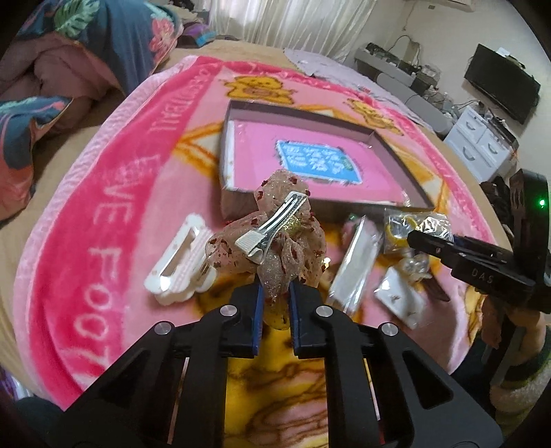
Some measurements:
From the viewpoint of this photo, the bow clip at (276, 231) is 10.3cm away.
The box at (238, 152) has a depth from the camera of 27.9cm.
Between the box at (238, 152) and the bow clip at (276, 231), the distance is 20.7cm.
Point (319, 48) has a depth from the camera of 206.6cm.
